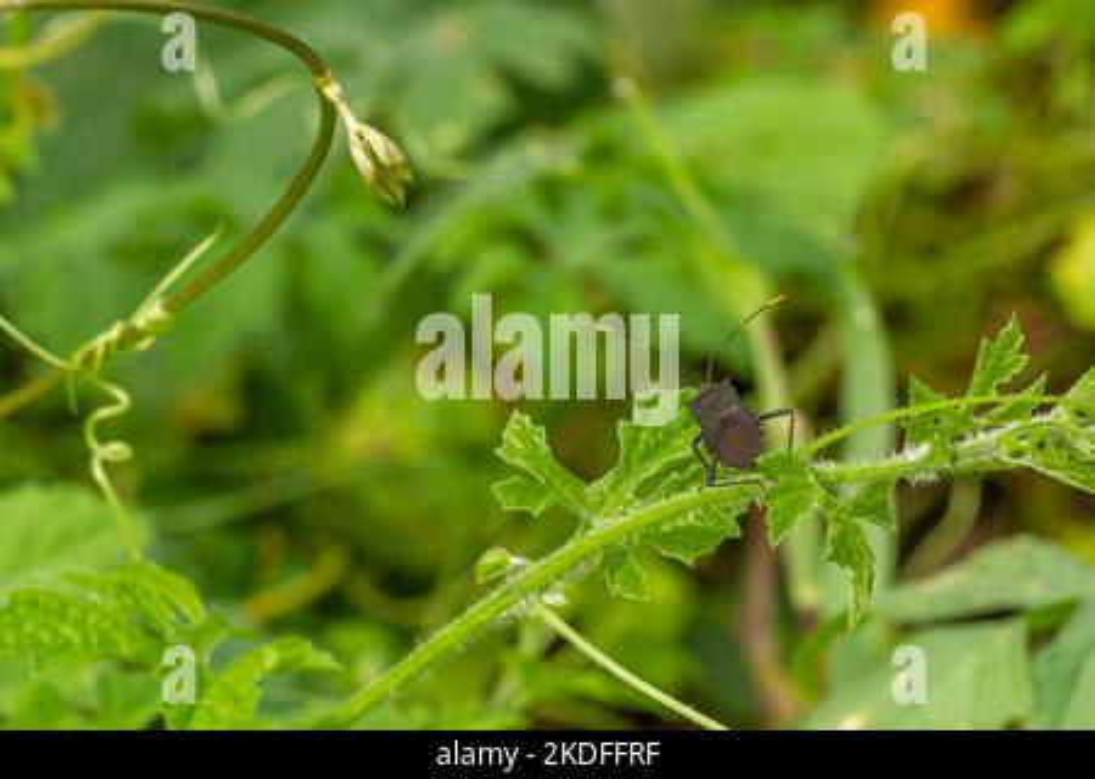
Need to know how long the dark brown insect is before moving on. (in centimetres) 2.6
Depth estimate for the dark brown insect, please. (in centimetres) 43.1
